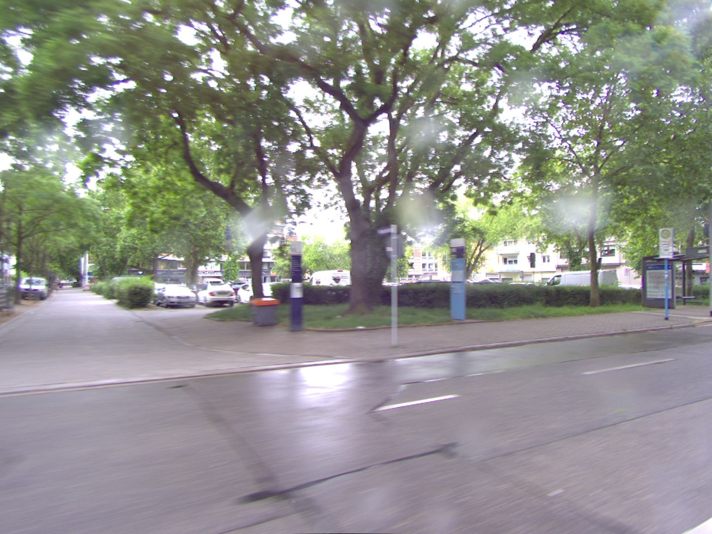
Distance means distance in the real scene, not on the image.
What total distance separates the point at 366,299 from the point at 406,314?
14.4ft

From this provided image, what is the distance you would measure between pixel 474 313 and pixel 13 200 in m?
27.2

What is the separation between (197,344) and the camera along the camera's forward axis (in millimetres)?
10250

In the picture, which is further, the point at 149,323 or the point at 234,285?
the point at 234,285

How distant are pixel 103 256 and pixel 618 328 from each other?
84217mm

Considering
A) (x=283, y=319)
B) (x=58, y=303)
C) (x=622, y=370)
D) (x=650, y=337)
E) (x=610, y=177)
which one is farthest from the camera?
(x=58, y=303)

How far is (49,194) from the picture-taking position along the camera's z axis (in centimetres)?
2150

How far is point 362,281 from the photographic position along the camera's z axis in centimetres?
1508

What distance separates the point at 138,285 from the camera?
24.9 meters

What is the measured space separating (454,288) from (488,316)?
1553mm

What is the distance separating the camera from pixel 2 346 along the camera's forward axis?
9560mm

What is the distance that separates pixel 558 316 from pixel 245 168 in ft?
44.0

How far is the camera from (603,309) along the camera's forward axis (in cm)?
1906

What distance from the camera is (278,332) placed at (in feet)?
38.9

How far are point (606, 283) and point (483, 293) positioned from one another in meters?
10.6

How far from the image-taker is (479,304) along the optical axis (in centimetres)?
1691

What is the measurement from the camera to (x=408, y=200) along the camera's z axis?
1920 centimetres

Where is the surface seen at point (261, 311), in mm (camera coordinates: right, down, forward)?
(-3079, 1400, 14173)

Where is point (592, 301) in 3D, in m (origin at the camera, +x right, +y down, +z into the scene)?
(12.04, 1.71, 22.56)

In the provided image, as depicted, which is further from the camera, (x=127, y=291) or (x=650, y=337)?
(x=127, y=291)

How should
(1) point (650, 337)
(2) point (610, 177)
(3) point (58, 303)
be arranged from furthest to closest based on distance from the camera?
(3) point (58, 303) > (2) point (610, 177) > (1) point (650, 337)

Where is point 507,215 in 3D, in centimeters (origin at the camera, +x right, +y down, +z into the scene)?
(1827, -599, 5305)
